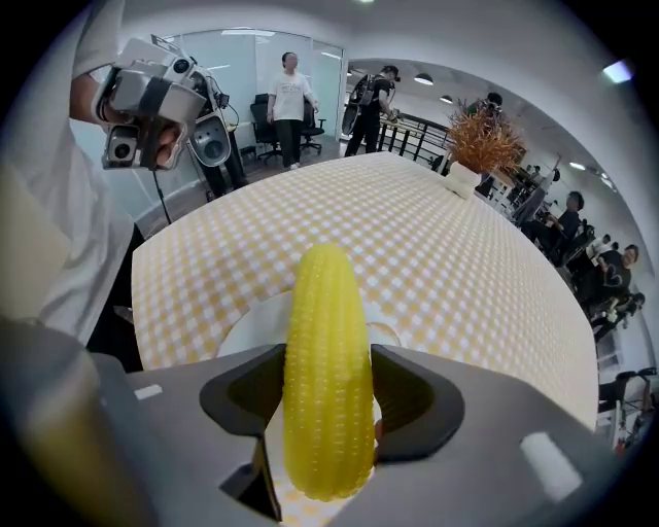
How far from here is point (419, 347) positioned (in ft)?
0.38

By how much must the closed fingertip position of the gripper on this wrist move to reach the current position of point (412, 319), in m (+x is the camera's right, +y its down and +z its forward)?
(0.086, -0.001, 0.026)

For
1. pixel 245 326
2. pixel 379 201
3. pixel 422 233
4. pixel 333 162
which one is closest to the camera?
pixel 245 326

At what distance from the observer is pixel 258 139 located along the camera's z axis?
5.554 feet

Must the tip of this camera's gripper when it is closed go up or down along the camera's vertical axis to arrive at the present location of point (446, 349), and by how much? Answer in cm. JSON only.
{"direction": "down", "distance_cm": 2.7}

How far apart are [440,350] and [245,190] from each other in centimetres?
35.8

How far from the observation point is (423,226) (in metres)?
0.22

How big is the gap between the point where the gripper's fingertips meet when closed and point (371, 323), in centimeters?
4.5

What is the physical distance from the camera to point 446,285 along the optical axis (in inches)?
6.22

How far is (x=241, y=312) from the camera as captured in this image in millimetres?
125

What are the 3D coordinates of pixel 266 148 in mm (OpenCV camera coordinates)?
(-980, -1818, 1996)

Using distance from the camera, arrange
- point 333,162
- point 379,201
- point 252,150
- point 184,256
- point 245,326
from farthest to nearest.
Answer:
point 252,150
point 333,162
point 379,201
point 184,256
point 245,326

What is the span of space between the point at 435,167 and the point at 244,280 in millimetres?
3100

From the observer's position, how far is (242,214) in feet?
0.67

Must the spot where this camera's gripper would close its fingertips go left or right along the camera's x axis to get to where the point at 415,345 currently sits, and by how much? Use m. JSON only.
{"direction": "right", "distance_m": 0.083}

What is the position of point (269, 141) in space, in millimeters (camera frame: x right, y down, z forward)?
(-804, -1667, 1693)

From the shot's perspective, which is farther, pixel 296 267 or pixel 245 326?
pixel 296 267

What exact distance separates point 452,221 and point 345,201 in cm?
21.2

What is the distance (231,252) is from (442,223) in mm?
330

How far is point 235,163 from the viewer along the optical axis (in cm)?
125.4

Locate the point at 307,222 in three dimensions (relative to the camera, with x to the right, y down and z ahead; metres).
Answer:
(-0.029, -0.056, 0.202)

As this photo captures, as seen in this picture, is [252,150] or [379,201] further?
[252,150]

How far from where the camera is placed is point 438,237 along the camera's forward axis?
8.34 inches

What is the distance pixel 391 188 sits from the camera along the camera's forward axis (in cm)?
29.4

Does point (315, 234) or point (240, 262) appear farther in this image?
point (315, 234)

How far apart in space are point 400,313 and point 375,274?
1.85 inches

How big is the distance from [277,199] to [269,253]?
0.12 meters
